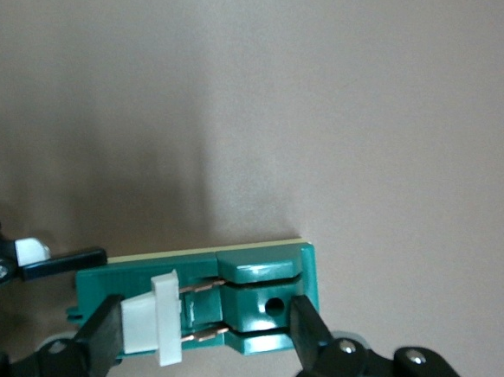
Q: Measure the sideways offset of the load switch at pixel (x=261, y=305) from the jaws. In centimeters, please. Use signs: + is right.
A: 2.5
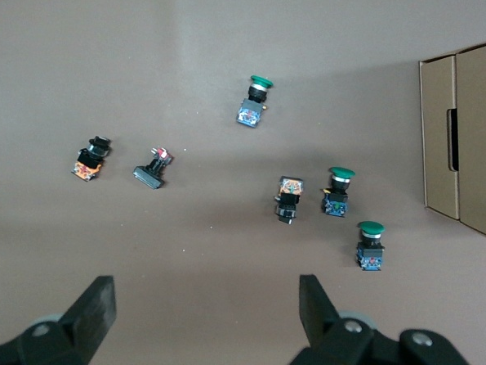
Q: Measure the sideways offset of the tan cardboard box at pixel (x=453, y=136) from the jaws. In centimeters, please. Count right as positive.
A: 33.5
